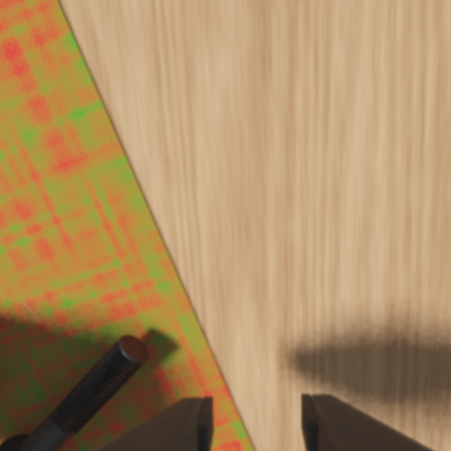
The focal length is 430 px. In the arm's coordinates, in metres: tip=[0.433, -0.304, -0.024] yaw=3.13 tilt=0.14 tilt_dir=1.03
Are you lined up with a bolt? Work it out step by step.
Bolt: at (64, 419)
Spot straight below the gripper: (264, 341)
Error right in the picture ≈ -0.067 m
Error up in the picture ≈ -0.021 m
Picture right, in the arm's axes = (cos(yaw), sin(yaw)) = (cos(3.13), sin(3.13)) = (-1.000, 0.012)
Picture up, in the arm's axes = (-sin(yaw), cos(yaw)) = (-0.012, -1.000)
Move = error right × picture right + error up × picture up = -0.067 × (-1.000, 0.012) + (-0.021) × (-0.012, -1.000) = (0.067, 0.020) m
New position = tip + move = (0.433, -0.304) + (0.067, 0.020) = (0.500, -0.284) m
Length of the move = √(0.067² + 0.020²) = 0.070 m
Lined up (within 0.02 m)? 0.070 ≥ 0.02, so no
